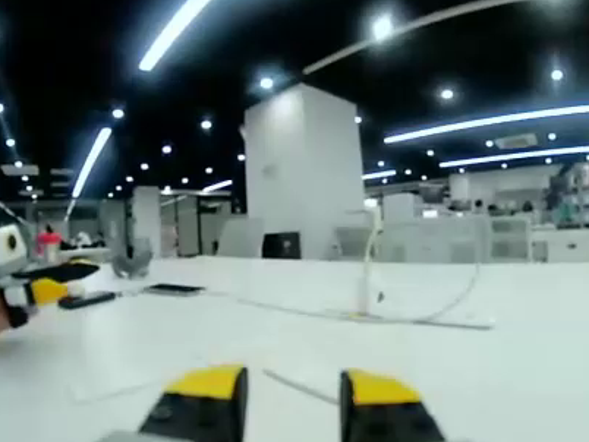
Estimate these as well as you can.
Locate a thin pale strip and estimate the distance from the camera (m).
column 302, row 387, 0.25 m
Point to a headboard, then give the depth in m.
not in view
